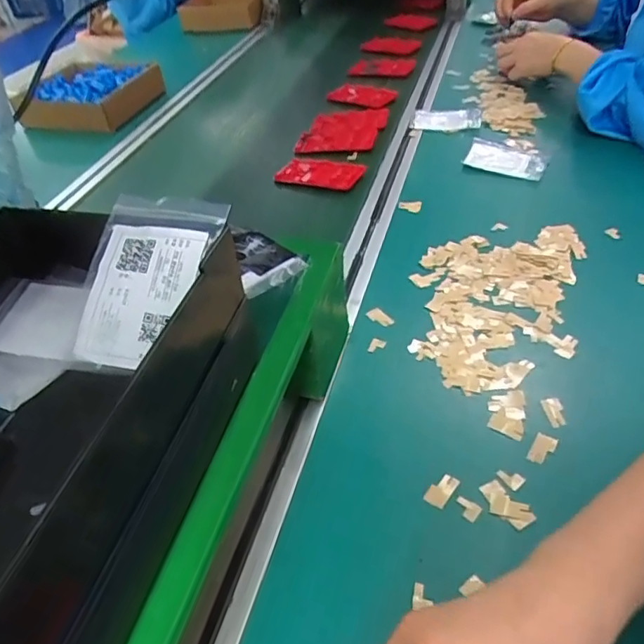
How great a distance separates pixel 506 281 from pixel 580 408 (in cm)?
16.0

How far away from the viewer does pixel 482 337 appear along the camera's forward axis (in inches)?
20.47

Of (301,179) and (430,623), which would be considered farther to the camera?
(301,179)

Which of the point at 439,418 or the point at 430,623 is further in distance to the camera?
the point at 439,418

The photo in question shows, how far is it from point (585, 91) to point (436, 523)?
621 millimetres

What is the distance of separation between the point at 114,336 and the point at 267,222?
0.904m

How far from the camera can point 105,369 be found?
29.7cm

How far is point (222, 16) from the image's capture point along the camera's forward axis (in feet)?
4.261

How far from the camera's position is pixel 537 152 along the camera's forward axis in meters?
0.736

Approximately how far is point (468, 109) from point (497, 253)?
0.369 meters

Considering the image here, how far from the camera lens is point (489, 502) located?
411mm

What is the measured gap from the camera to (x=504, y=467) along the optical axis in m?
0.429

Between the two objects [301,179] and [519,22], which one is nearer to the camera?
[301,179]

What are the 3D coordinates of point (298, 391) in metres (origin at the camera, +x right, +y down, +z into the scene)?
(-0.020, 0.059, 0.484)

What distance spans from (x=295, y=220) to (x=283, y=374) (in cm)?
80.1

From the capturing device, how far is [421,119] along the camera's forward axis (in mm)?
834

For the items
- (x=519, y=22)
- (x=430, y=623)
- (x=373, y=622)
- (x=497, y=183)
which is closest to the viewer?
(x=430, y=623)

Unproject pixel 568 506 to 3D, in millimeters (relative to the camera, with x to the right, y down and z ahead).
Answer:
(176, 130, 403)

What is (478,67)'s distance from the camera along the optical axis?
991 millimetres

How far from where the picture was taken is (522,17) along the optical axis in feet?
3.240

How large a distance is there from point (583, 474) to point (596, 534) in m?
0.158

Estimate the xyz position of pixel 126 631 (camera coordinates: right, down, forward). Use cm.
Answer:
(-10.2, 16.0, 30.0)

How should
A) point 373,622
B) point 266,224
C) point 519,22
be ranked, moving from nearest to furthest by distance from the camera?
point 373,622 < point 519,22 < point 266,224
